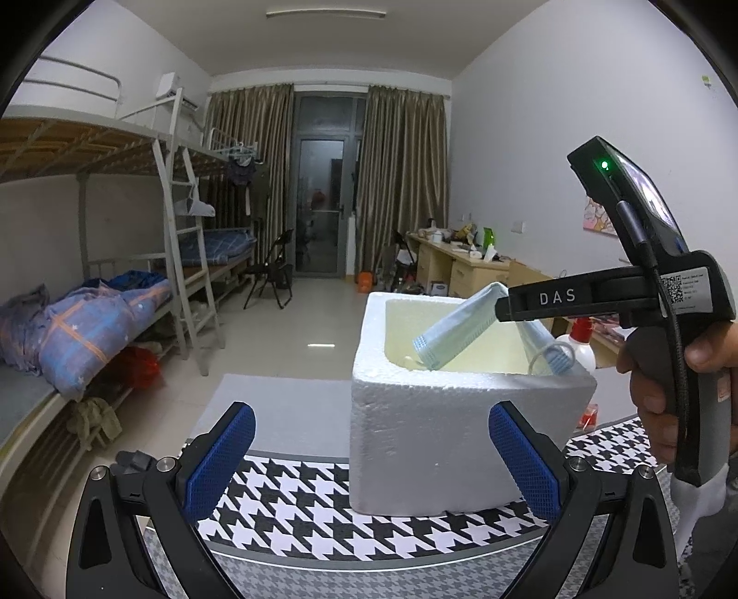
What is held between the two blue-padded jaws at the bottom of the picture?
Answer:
Those jaws are open and not holding anything.
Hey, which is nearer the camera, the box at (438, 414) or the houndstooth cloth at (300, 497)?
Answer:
box
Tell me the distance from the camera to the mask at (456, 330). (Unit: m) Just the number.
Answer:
0.21
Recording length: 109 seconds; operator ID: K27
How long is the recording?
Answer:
The recording is 109 seconds long.
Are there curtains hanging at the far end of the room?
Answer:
Yes, there are.
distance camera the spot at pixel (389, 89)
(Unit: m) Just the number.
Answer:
2.78
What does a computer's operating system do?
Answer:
It manages the computer's hardware and lets other programs run.
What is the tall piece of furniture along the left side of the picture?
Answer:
A metal bunk bed
